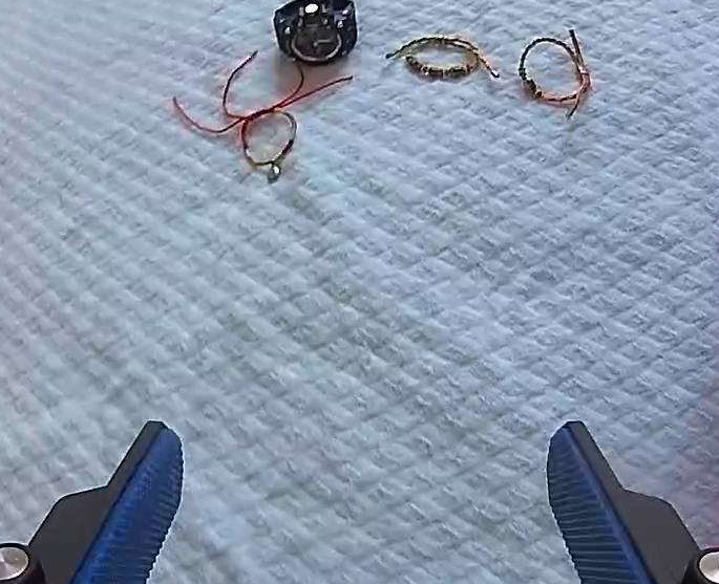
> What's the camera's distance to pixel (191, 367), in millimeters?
About 424 millimeters from the camera.
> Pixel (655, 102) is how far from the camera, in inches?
Around 16.7 inches.
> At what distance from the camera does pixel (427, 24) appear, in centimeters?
Approximately 49.6 centimeters.
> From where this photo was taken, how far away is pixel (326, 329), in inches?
Somewhere near 16.3 inches.
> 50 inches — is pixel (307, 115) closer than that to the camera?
Yes
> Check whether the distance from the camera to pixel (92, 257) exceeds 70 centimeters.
No
